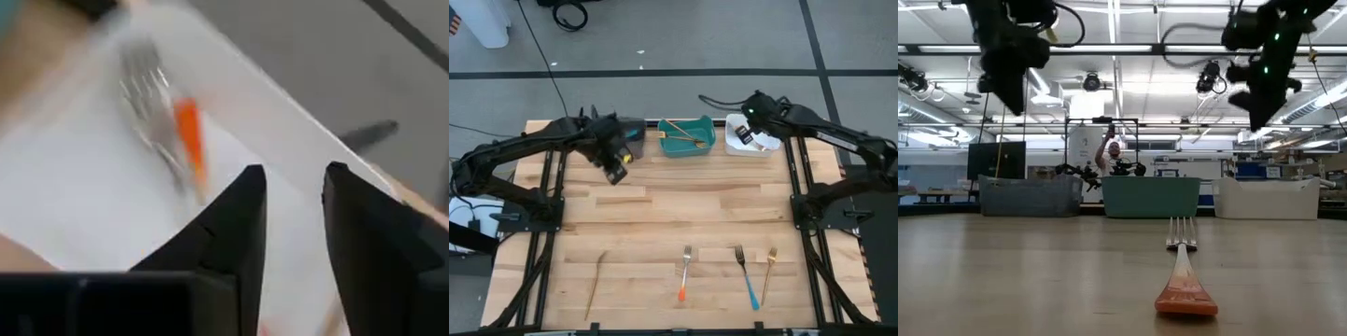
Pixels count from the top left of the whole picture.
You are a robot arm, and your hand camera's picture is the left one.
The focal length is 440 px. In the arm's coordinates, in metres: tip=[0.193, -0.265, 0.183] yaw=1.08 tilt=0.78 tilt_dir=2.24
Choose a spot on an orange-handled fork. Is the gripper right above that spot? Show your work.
Orange-handled fork: at (164, 124)
Going straight down, the gripper lands at: (163, 228)
Error right in the image: about -0.006 m
Error up in the image: about 0.062 m
Image right, in the arm's axes = (cos(yaw), sin(yaw)) = (cos(1.08), sin(1.08)) = (0.471, 0.882)
Image up, in the arm's axes = (-sin(yaw), cos(yaw)) = (-0.882, 0.471)
Move = error right * image right + error up * image up = -0.006 * (0.471, 0.882) + 0.062 * (-0.882, 0.471) = (-0.058, 0.024) m
Goal = tip + move = (0.193, -0.265) + (-0.058, 0.024) = (0.135, -0.241) m
Distance to move = sqrt((-0.058)^2 + 0.024^2) = 0.063 m
Lined up (within 0.02 m)? 0.063 >= 0.02, so no
